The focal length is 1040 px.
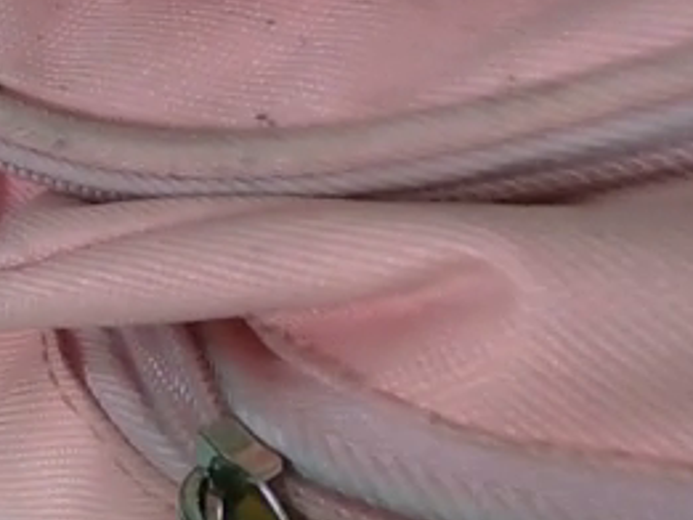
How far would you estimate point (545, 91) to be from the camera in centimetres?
9.1

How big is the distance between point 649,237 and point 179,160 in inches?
1.61

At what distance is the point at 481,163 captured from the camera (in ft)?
0.306

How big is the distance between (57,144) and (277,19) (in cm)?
2.4

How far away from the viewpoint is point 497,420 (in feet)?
0.306

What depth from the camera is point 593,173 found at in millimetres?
95

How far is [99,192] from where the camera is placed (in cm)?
9.9

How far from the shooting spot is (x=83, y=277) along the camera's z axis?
3.73 inches

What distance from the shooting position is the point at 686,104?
90 mm

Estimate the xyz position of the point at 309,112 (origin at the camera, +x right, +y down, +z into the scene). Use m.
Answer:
(-0.004, -0.013, 0.095)

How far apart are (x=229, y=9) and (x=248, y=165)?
0.015 m

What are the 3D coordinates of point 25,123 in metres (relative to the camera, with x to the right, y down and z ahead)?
(-0.031, -0.013, 0.097)

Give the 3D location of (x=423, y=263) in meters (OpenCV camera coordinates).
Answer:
(0.006, 0.000, 0.091)

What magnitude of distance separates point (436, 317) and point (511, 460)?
0.013 m

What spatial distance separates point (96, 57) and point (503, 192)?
0.131 ft

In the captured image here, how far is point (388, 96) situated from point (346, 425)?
0.097 ft

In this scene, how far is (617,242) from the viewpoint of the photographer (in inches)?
3.59

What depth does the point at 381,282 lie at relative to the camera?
3.63 inches
